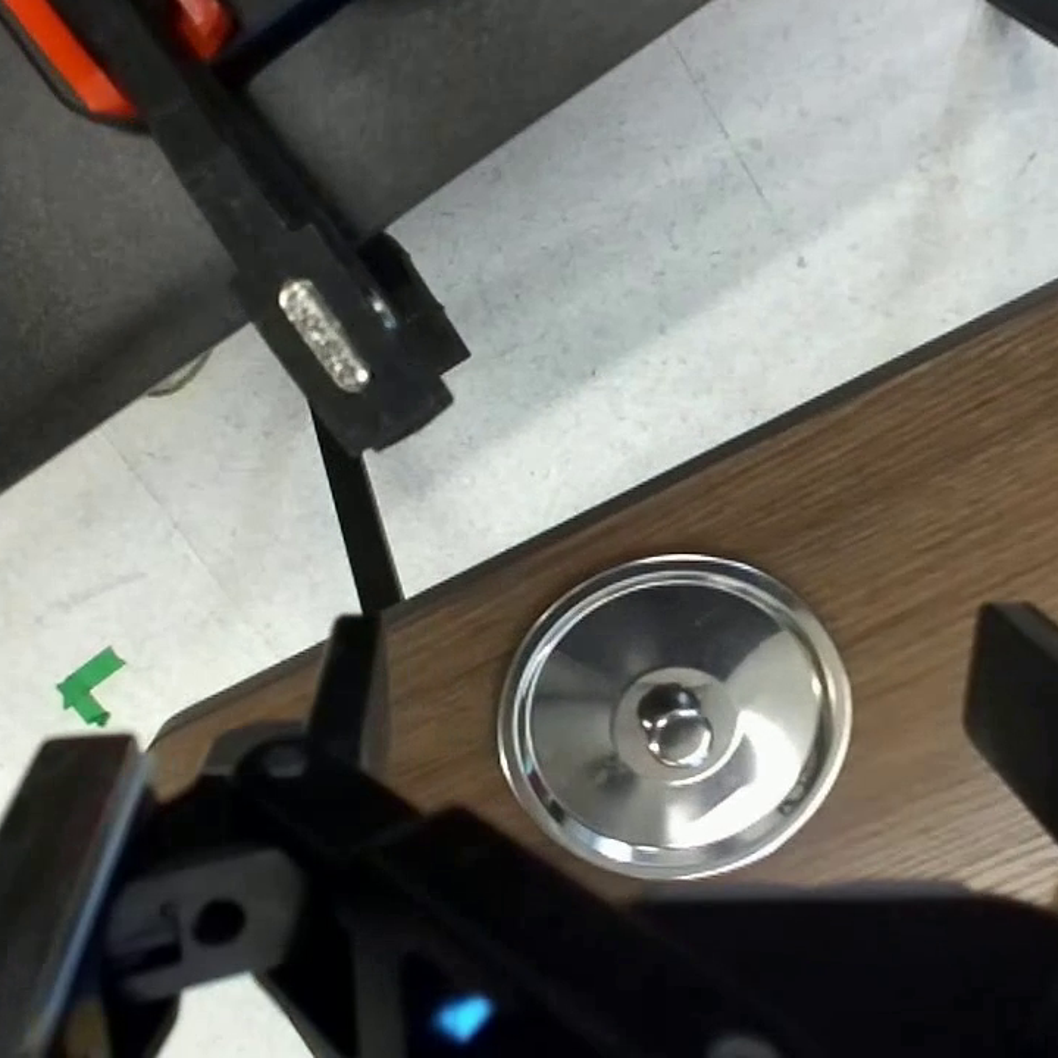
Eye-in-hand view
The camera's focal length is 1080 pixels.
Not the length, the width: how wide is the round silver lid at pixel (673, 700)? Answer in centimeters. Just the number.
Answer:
9.5
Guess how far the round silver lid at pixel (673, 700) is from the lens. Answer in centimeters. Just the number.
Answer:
29.3
